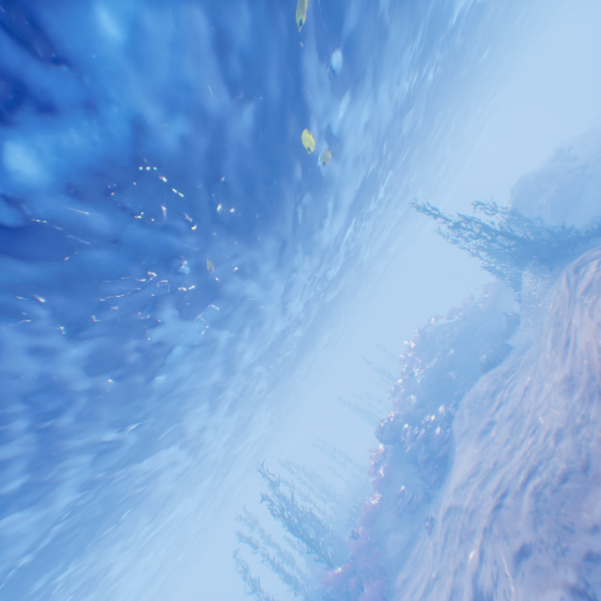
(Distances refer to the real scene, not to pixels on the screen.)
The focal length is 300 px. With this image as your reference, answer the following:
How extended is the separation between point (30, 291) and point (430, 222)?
6529 cm

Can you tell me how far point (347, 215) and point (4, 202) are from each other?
59.2 ft

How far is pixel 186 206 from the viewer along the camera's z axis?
30.1ft

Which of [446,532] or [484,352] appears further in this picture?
[484,352]

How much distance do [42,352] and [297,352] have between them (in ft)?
77.9

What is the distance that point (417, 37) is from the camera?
594 inches

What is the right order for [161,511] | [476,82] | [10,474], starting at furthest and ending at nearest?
1. [476,82]
2. [161,511]
3. [10,474]

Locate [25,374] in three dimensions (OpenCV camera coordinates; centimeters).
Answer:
(-726, 195, 794)

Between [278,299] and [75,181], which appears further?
[278,299]

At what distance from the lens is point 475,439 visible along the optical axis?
1200cm

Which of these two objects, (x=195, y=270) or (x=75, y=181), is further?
(x=195, y=270)

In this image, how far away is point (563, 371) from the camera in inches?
313

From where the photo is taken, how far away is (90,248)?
751 cm

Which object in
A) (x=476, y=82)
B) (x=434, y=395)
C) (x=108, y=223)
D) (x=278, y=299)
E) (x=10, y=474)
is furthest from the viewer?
(x=476, y=82)

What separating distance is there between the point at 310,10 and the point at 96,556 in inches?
1117

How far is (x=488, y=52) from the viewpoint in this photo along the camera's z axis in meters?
27.2

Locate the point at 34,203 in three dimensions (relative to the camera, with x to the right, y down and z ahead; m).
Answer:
(-5.38, -1.96, 6.07)

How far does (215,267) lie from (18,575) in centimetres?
1534

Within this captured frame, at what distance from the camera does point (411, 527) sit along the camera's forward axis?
565 inches

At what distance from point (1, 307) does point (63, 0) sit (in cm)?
599

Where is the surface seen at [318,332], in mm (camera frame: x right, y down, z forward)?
(2045, 3618, 33562)

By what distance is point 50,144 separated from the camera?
577 centimetres

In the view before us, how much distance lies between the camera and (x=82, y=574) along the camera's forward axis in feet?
57.9
